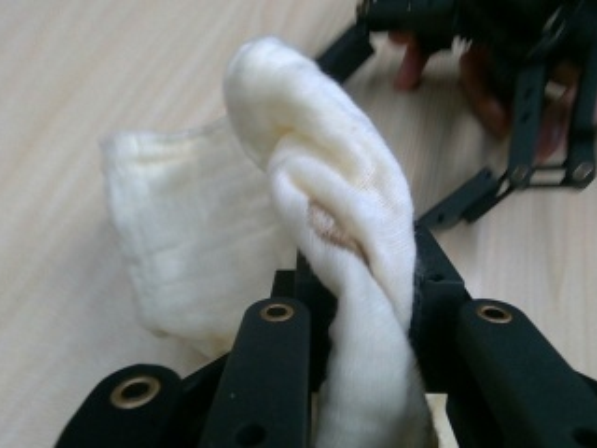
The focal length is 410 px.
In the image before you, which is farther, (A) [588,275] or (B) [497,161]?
(B) [497,161]

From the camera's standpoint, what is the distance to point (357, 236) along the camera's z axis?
8.4cm

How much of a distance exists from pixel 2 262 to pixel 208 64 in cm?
13.8

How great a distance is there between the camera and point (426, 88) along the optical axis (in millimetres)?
247

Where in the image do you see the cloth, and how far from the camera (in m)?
(340, 215), 0.086 m

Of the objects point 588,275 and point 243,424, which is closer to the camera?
point 243,424

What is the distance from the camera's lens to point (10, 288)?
0.152 m

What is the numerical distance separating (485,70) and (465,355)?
0.212m

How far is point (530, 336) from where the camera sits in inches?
2.52

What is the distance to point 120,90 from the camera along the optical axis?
20.7cm

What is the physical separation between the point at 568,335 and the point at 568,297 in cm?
2.0

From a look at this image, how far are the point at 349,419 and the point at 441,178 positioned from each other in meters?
0.169

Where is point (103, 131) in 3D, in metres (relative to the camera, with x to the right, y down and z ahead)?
(-0.091, -0.043, 0.193)

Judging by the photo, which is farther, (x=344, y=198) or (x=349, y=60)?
(x=349, y=60)

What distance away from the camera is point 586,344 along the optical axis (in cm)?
17.7

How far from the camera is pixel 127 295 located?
0.157 metres

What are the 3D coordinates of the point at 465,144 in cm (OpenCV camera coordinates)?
(9.7, -4.6, 22.9)

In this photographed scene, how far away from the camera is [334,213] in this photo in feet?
0.285
